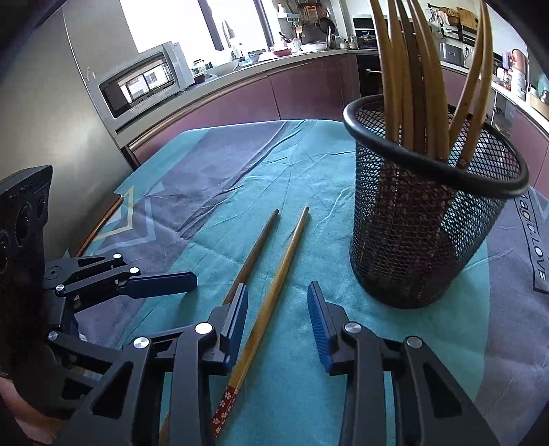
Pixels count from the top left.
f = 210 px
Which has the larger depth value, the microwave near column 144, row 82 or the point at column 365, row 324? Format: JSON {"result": "microwave near column 144, row 82"}
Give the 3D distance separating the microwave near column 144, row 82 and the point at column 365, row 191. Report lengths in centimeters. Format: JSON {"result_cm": 86}
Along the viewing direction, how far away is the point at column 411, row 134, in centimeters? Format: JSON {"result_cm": 8}
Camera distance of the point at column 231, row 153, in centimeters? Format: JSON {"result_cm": 27}
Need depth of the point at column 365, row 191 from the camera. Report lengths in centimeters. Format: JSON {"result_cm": 9}
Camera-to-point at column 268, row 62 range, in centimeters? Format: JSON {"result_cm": 74}
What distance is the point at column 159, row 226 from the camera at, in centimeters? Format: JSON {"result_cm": 21}
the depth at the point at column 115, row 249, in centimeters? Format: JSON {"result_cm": 21}
